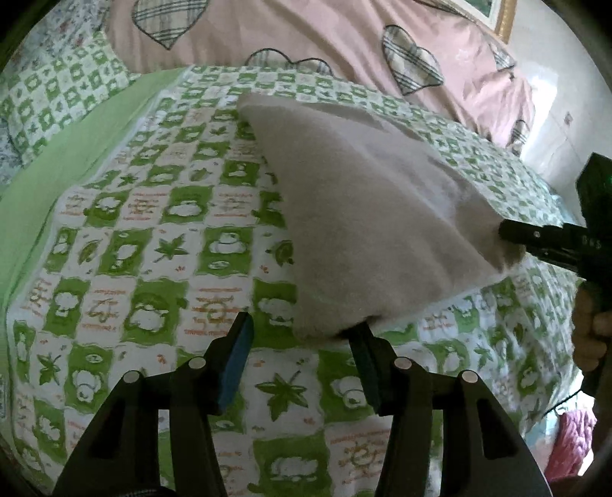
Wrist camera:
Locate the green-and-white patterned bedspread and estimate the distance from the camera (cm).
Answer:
152,249, 14.6 cm
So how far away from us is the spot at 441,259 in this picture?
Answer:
The spot at 441,259 lies at roughly 13.1 cm from the camera.
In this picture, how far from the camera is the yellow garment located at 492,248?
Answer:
The camera can't see the yellow garment from here.
